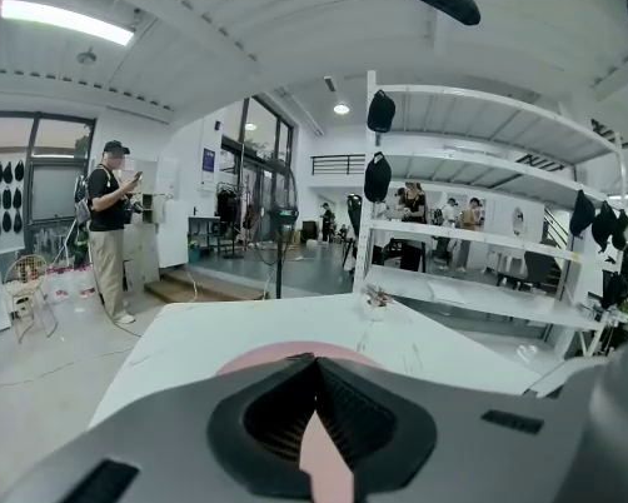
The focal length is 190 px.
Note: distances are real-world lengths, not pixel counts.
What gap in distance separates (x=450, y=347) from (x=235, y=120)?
223.94 inches

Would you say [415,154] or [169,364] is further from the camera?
[415,154]

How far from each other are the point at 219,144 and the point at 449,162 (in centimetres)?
427.3

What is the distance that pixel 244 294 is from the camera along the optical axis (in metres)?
1.916

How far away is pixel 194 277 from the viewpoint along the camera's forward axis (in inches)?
92.08

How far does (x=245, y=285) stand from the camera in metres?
2.152

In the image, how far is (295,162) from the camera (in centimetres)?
629.1

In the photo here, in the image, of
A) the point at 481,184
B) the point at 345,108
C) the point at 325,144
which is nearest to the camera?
the point at 481,184

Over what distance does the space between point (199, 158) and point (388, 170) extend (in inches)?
145.38

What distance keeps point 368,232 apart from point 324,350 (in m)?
0.873

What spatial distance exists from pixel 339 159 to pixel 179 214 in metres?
5.598

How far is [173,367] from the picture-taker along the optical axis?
224 millimetres

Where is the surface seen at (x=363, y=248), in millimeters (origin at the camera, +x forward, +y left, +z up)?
(1073, -285, 20)

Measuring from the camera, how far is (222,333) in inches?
13.49

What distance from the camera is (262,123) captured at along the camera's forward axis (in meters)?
5.031

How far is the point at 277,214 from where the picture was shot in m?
1.366

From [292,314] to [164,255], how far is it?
291.3 centimetres

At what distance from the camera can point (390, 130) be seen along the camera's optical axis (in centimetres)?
144.0

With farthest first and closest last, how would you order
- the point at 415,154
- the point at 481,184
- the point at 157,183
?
the point at 157,183 → the point at 481,184 → the point at 415,154

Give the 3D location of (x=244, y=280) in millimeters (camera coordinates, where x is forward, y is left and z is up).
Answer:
(2239, 863, -359)

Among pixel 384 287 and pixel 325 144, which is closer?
pixel 384 287

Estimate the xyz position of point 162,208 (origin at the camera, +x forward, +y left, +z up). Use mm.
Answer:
(2243, 2152, 650)

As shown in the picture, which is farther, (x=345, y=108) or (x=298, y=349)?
(x=345, y=108)
